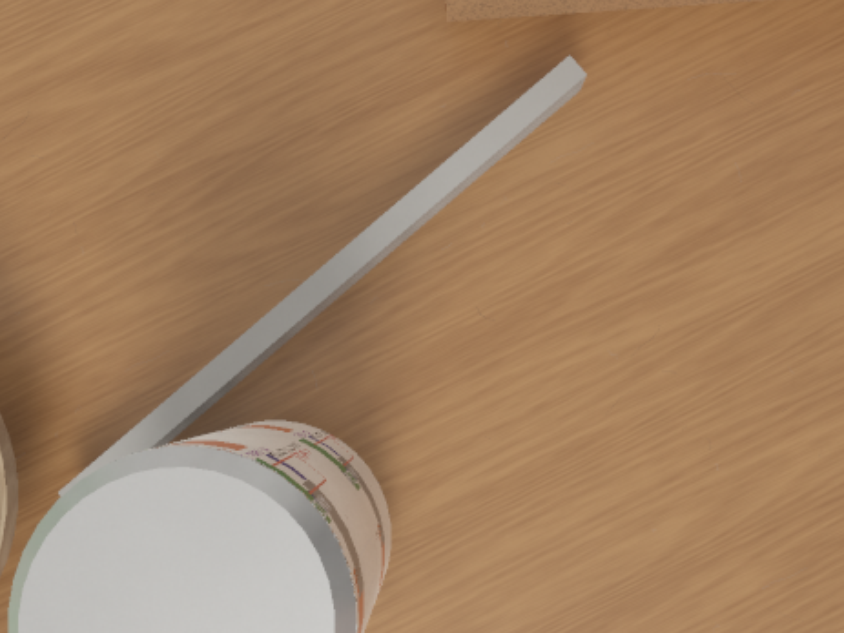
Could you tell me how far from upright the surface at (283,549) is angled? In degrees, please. 90°
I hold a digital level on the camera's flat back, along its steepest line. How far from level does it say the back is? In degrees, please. 4°
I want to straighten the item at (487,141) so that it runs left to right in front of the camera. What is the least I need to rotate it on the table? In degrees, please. 41°
